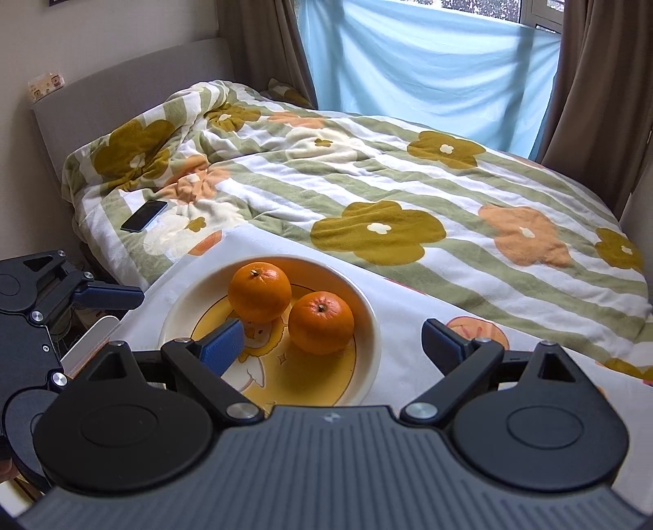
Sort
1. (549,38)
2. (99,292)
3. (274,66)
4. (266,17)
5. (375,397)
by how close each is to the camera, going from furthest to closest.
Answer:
(274,66)
(266,17)
(549,38)
(375,397)
(99,292)

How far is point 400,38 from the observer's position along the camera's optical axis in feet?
3.795

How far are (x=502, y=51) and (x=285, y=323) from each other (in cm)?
144.8

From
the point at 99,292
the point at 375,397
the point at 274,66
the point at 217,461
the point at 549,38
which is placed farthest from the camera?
the point at 274,66

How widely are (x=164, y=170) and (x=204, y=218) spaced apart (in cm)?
26.7

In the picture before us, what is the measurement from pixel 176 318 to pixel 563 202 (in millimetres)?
1097

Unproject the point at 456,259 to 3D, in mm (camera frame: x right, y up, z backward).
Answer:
(268, -16, -606)

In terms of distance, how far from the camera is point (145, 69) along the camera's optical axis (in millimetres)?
935

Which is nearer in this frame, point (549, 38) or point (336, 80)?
point (549, 38)

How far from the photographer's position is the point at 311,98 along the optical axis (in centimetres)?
152.0

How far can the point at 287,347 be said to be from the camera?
0.894ft

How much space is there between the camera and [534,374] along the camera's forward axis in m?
0.064

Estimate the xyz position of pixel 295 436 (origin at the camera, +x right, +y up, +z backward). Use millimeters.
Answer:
(-7, -35, -50)

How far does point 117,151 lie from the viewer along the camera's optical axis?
729 mm

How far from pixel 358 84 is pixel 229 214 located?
1092 mm

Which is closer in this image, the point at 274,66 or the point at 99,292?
the point at 99,292

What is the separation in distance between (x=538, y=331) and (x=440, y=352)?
1.721 feet

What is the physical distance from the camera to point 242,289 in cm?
26.9

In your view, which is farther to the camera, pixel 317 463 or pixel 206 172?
pixel 206 172

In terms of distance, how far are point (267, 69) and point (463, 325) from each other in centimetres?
170.3

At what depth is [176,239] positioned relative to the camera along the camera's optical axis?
658mm

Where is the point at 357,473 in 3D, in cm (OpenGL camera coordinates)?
(0.5, -3.7, -4.1)

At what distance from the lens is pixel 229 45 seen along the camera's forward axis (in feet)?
4.414
